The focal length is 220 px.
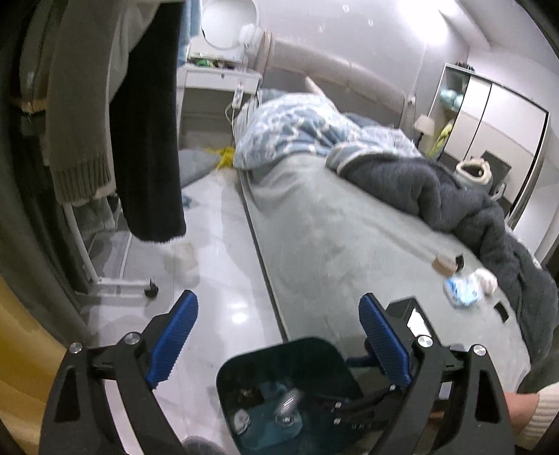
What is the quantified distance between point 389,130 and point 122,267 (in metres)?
2.037

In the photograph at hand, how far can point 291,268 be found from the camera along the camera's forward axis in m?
0.547

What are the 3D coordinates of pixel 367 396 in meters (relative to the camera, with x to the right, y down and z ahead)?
(0.095, 0.179, 0.170)

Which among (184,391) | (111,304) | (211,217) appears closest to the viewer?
(184,391)

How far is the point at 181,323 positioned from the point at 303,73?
1.778m

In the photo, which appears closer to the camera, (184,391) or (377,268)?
(377,268)

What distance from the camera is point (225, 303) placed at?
67.1 cm

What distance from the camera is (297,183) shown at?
0.612 metres

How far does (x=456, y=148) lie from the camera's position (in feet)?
5.933

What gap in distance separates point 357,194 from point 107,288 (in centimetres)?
81.7

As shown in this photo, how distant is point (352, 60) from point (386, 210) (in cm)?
182.7

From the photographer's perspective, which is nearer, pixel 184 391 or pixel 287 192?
pixel 184 391

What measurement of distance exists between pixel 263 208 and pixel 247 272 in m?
0.242

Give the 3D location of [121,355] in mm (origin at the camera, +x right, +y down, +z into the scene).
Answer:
(-58, 47, 56)

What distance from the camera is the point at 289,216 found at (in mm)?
608

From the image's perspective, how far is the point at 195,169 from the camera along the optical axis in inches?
47.75

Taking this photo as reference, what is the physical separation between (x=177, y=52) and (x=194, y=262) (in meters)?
0.681

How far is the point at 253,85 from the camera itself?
1249mm

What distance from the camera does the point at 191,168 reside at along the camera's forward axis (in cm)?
119.9

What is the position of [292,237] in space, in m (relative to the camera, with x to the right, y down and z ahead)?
(0.033, 0.025, 0.571)

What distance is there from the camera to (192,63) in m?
1.180

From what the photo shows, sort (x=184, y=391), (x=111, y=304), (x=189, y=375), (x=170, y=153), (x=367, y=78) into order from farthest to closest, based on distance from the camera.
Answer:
(x=367, y=78) > (x=111, y=304) > (x=189, y=375) > (x=184, y=391) > (x=170, y=153)
